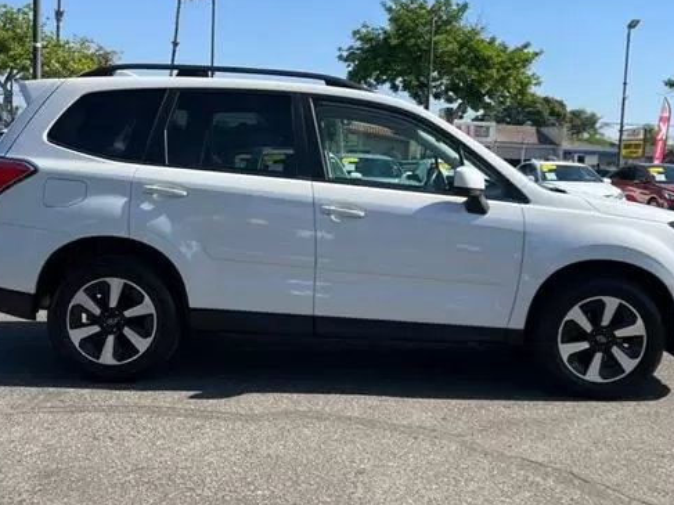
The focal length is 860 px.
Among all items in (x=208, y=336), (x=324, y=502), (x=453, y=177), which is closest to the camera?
(x=324, y=502)

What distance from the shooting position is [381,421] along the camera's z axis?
4.86 meters

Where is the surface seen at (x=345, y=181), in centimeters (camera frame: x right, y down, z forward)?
(5, -44, 531)

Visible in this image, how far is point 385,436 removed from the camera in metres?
4.61

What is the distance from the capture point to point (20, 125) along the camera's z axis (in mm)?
5523

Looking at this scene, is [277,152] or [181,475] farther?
[277,152]

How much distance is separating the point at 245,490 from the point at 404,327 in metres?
1.77

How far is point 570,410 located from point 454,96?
132 ft

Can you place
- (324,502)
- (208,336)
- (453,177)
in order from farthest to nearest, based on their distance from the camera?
(208,336) → (453,177) → (324,502)

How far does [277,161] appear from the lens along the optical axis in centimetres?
536

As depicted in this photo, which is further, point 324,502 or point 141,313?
point 141,313

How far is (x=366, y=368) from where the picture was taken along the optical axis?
6.01 meters

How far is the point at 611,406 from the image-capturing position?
208 inches

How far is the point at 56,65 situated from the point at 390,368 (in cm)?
4208

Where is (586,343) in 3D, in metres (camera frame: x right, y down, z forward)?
(1.56, 0.57, 5.32)

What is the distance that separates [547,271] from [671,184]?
1581 cm

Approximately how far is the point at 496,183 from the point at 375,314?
112cm

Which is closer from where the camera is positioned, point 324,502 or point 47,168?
point 324,502

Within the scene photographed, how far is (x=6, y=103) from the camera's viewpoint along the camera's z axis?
45.7 metres

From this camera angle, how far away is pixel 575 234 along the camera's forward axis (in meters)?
5.22

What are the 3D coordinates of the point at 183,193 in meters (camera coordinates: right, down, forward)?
(-0.94, -0.36, 5.26)

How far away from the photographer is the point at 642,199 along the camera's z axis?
20.0 meters

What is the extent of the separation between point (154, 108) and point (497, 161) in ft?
7.23
